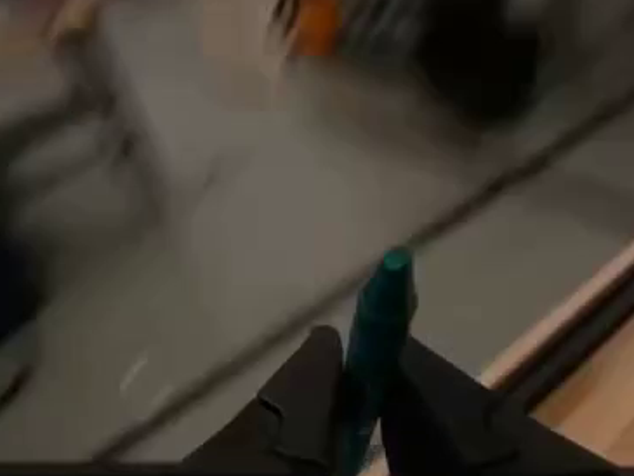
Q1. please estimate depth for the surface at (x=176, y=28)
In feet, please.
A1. Estimated at 17.3 feet.

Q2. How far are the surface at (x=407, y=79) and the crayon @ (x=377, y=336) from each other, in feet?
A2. Roughly 9.9 feet.

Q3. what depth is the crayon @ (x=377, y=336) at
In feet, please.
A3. 0.3 feet.

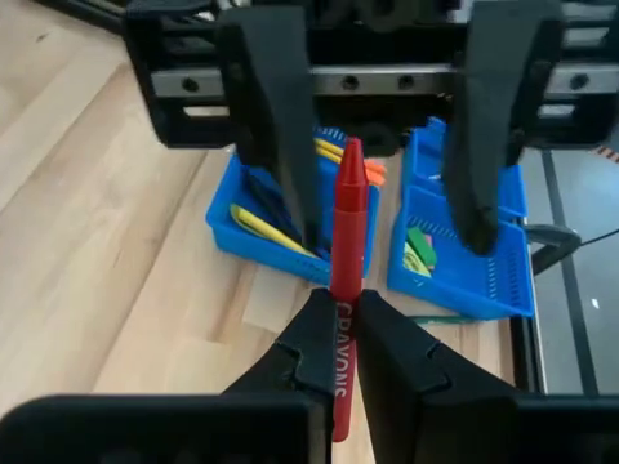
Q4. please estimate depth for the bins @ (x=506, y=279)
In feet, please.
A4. Estimated at 1.5 feet.

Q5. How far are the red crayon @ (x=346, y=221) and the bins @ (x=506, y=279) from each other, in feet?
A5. Roughly 1.4 feet.

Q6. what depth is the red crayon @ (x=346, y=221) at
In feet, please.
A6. 0.3 feet.

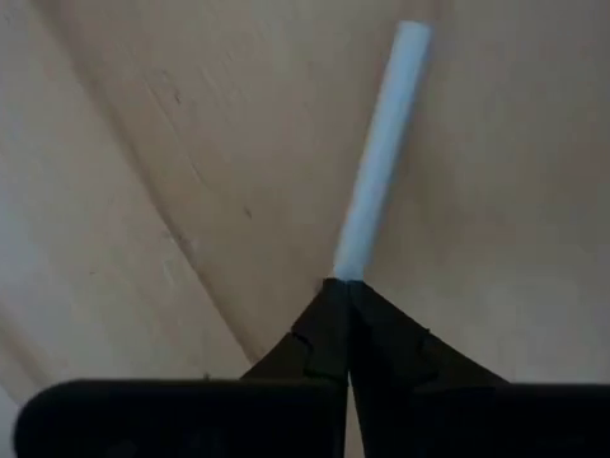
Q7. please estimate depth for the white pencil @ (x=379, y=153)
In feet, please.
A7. Estimated at 0.3 feet.

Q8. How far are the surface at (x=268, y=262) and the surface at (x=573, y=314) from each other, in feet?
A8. Roughly 0.3 feet.

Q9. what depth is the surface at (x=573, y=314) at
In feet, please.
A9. 0.4 feet.

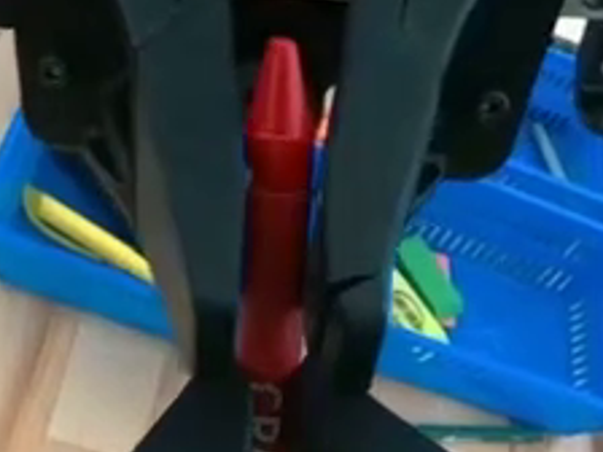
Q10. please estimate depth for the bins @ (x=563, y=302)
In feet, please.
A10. Estimated at 1.7 feet.

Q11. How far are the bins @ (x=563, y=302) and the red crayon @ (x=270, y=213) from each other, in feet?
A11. Roughly 1.5 feet.

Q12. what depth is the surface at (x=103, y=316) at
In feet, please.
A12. 1.3 feet.

